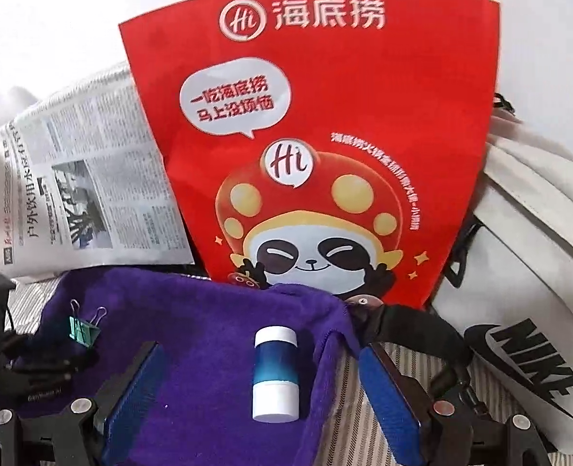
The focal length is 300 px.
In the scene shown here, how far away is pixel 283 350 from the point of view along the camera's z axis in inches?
8.58

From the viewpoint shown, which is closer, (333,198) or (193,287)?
(333,198)

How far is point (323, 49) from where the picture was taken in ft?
0.469

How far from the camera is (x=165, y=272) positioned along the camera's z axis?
29.1 cm

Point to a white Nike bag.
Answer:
[547,325]

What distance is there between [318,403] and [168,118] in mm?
232

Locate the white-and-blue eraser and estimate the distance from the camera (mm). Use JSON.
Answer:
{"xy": [276, 374], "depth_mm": 204}

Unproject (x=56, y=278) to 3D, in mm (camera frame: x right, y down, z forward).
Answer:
(-355, 60, 355)

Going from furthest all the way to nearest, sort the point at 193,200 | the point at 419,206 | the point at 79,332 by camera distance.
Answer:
the point at 79,332
the point at 193,200
the point at 419,206

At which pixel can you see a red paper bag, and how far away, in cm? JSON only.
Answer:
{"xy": [315, 132], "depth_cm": 17.7}

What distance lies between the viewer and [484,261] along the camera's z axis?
0.617 ft

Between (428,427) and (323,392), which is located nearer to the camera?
(428,427)

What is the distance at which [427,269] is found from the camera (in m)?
0.226

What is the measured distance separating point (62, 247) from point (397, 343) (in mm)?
370

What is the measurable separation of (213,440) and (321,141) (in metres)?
0.238

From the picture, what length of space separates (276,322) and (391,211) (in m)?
0.141

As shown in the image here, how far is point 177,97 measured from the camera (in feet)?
0.580

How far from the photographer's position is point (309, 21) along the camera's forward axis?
5.24 inches

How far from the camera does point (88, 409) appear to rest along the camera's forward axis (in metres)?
0.056

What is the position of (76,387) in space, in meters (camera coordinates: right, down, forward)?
(-0.221, 0.158, 0.223)
